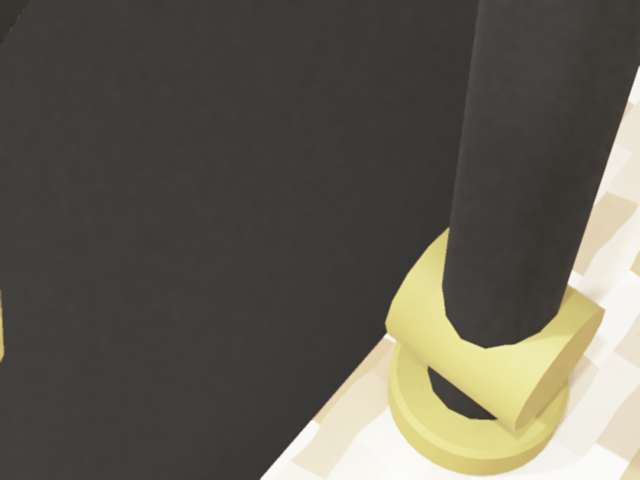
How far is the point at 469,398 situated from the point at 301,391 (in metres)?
0.96

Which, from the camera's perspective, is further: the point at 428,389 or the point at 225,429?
the point at 225,429

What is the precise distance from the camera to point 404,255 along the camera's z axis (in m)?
1.76

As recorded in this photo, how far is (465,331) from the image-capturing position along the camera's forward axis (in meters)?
0.62

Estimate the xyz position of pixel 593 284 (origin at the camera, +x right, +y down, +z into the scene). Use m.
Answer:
(0.199, 0.032, 0.803)

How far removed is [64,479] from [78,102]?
69.9 cm

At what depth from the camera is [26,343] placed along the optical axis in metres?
1.66

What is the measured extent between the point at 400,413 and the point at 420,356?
6.1cm

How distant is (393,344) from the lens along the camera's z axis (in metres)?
0.77

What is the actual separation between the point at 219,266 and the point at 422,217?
0.34 m

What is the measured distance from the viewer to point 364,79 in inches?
77.73

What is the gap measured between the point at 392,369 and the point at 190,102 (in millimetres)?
1285

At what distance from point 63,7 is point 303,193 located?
624mm

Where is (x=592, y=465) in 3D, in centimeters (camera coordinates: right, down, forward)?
(17.9, 14.8, 72.4)

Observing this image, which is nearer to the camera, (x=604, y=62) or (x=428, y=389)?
(x=604, y=62)

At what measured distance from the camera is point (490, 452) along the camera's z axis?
2.270 feet

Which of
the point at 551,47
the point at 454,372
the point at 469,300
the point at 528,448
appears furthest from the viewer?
the point at 528,448

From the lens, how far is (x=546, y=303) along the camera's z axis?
1.922 ft

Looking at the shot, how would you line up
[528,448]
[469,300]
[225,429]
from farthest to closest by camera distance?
[225,429] > [528,448] > [469,300]

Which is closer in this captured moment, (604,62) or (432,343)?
(604,62)

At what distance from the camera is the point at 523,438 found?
2.285 feet

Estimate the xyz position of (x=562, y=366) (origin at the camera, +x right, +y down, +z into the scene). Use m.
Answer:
(0.142, 0.074, 0.649)

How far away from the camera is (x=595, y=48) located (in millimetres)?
409
